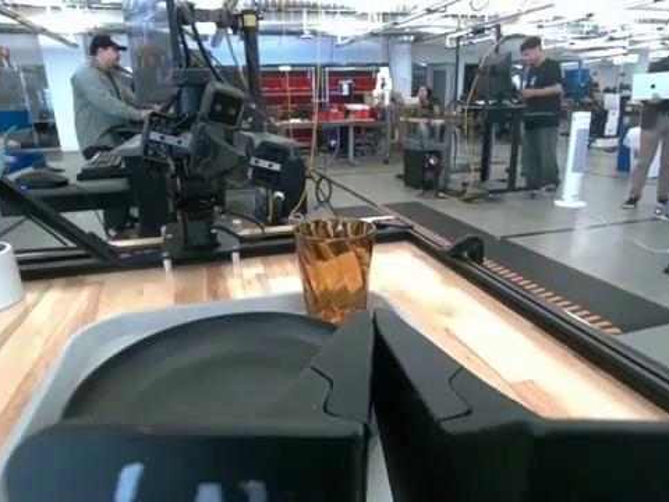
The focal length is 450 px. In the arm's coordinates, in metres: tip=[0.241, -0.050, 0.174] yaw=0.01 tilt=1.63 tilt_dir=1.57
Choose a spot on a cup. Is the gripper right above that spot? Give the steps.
Cup: pixel (332, 264)
Spot straight below the gripper: below the picture
Error right in the picture ≈ -0.008 m
Error up in the picture ≈ 0.342 m
Picture right, in the arm's axes = (cos(yaw), sin(yaw)) = (cos(0.01), sin(0.01)) = (1.000, 0.010)
Picture up, in the arm's axes = (-sin(yaw), cos(yaw)) = (-0.010, 1.000)
Move = error right · picture right + error up · picture up = -0.008 · (1.000, 0.010) + 0.342 · (-0.010, 1.000) = (-0.011, 0.342) m
New position = tip + move = (0.241, -0.050) + (-0.011, 0.342) = (0.230, 0.292) m
Length of the move = √((-0.011)² + 0.342²) = 0.342 m
Lined up (within 0.02 m)? 0.342 ≥ 0.02, so no
